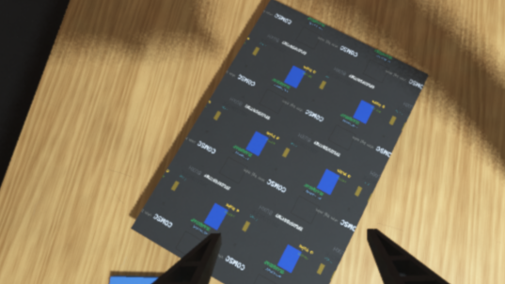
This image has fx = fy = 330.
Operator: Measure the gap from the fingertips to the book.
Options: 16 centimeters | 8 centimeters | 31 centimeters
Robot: 16 centimeters
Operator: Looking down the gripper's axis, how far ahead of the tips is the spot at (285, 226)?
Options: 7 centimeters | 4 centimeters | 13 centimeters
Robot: 13 centimeters
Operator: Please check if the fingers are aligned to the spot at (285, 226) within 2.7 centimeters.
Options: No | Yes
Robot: No
